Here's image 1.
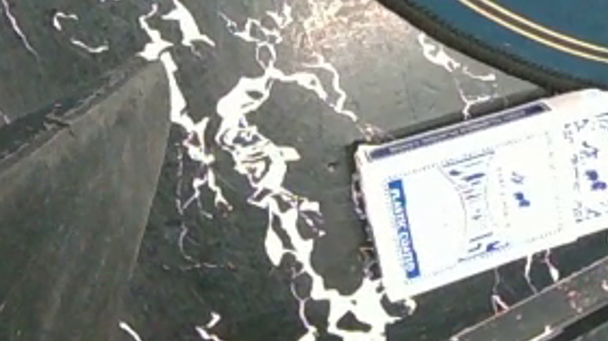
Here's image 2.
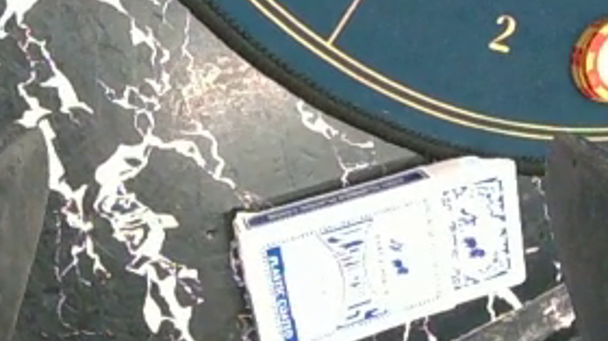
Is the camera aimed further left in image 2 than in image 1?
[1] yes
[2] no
[2]
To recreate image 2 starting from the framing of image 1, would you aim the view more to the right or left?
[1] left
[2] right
[2]
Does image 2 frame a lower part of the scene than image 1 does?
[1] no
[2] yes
[1]
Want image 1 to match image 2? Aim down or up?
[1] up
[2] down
[1]
